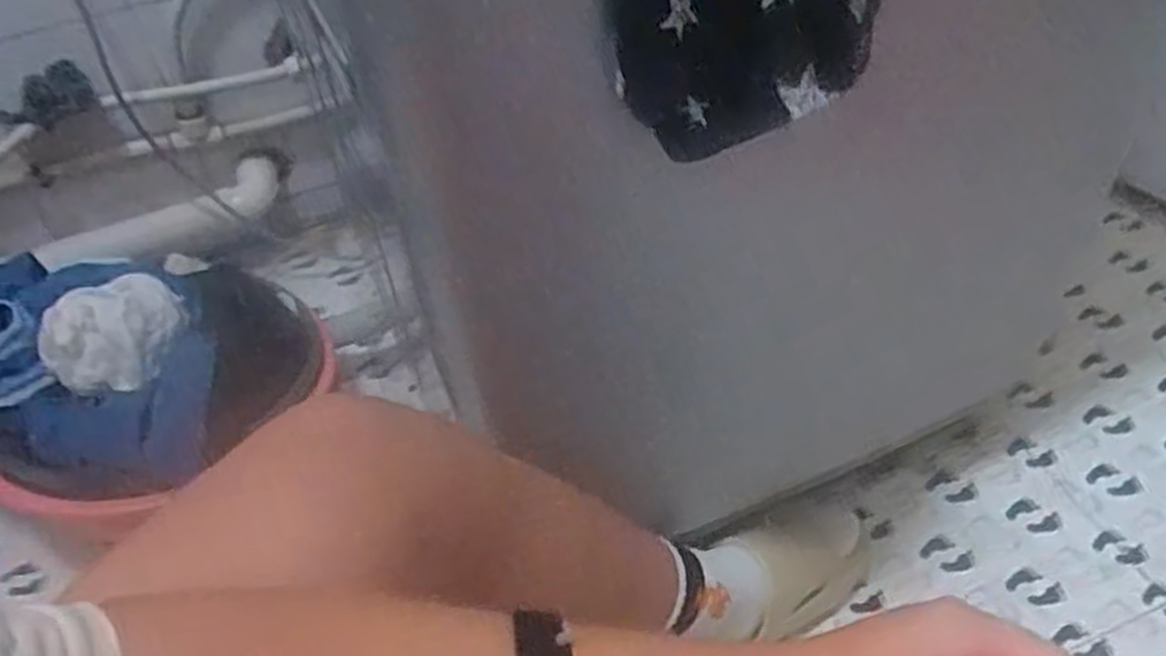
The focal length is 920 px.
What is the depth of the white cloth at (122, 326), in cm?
83.5
